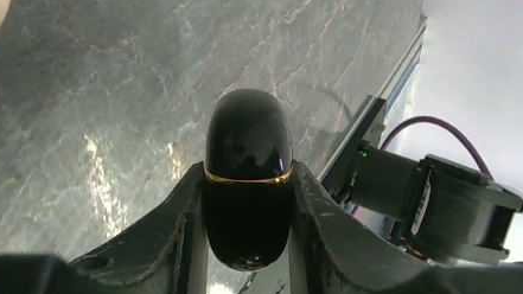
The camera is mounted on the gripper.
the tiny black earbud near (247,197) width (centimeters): 2.0
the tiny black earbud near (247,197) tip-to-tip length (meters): 0.047
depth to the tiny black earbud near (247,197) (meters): 0.112
